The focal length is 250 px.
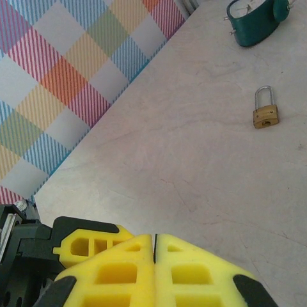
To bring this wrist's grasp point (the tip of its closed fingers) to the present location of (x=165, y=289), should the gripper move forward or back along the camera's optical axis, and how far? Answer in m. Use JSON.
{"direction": "back", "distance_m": 0.035}

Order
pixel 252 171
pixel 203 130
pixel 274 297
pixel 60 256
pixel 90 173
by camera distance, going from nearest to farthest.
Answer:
pixel 60 256, pixel 274 297, pixel 252 171, pixel 203 130, pixel 90 173

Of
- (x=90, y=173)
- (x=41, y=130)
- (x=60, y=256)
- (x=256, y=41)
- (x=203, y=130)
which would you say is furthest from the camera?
(x=41, y=130)

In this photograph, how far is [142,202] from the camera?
0.384 metres

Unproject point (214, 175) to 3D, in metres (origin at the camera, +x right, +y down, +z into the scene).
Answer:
(0.079, 0.029, 0.332)

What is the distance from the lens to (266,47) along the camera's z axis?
42.0cm

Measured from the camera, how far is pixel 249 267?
0.794 ft

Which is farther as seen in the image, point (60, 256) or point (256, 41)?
point (256, 41)

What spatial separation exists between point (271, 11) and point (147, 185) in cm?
34.6

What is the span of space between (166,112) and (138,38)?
33.4cm

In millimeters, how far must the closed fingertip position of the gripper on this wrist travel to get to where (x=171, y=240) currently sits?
12

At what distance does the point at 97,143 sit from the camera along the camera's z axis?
589 millimetres

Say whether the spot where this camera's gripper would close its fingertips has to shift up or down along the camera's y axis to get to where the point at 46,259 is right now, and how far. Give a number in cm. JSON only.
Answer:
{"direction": "down", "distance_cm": 2.1}

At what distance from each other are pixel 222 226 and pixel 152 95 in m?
0.361

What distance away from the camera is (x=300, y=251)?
0.225m

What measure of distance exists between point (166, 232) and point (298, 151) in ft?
0.604

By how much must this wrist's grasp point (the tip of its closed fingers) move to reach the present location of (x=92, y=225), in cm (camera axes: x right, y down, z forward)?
(-3.7, 0.8, 6.0)

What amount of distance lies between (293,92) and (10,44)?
576 millimetres

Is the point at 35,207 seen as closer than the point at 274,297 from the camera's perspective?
No

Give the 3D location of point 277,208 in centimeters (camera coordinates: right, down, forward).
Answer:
(12.8, 5.7, 25.8)

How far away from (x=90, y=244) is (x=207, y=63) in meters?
0.450

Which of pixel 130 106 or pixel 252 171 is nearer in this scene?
pixel 252 171

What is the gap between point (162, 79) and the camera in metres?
0.582

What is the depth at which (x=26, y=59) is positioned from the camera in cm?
57.9

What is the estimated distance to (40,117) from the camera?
24.84 inches

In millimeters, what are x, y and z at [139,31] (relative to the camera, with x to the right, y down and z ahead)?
(-39, -343, 702)

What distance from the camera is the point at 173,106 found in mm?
486
